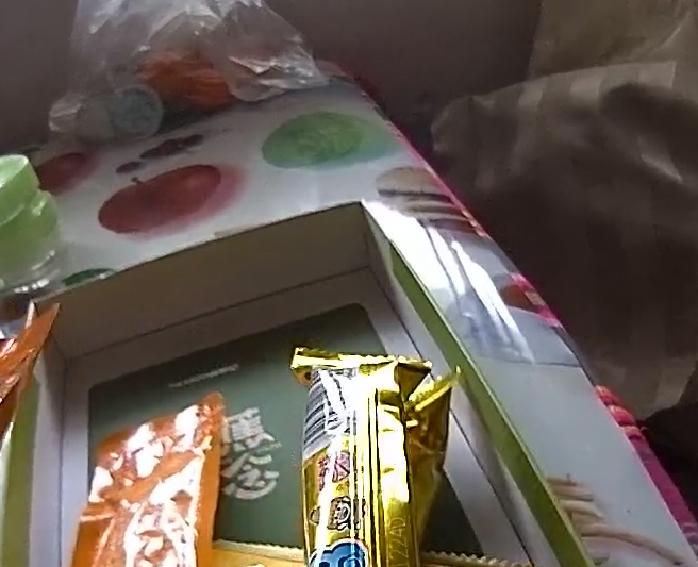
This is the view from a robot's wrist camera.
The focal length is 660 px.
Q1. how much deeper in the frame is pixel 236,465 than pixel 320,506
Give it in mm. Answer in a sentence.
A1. From the camera, pixel 236,465 is more distant than pixel 320,506 by 91 mm.

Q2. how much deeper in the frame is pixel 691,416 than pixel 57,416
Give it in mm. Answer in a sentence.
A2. From the camera, pixel 691,416 is more distant than pixel 57,416 by 261 mm.

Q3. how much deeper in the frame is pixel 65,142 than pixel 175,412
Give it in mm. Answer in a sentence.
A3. From the camera, pixel 65,142 is more distant than pixel 175,412 by 278 mm.

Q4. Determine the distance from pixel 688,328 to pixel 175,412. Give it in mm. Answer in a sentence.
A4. The straight-line distance between pixel 688,328 and pixel 175,412 is 422 mm.

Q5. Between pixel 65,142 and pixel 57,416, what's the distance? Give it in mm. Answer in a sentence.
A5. The 3D distance between pixel 65,142 and pixel 57,416 comes to 352 mm.

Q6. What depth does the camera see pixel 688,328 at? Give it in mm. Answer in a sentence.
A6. The estimated depth of pixel 688,328 from the camera is 483 mm.

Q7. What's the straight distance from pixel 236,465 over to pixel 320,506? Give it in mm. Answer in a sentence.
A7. A straight line from pixel 236,465 to pixel 320,506 would be 98 mm long.

